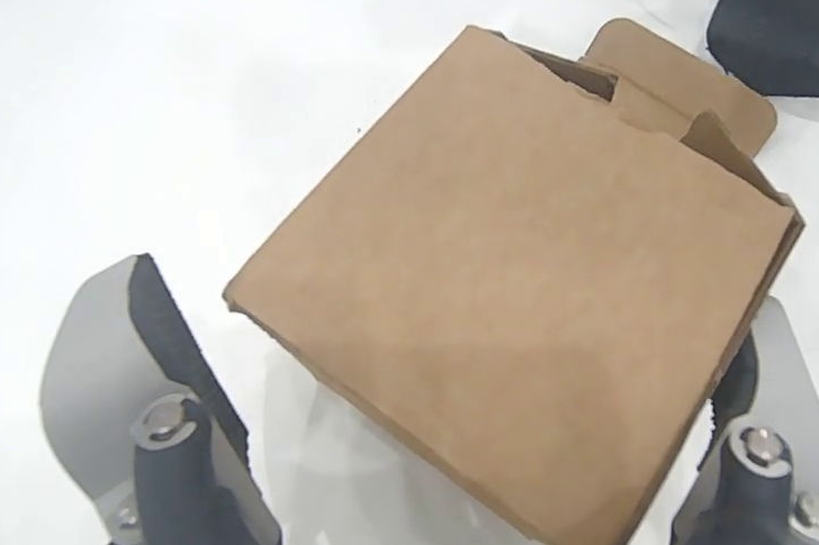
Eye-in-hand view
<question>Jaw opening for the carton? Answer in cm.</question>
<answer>8.2 cm</answer>
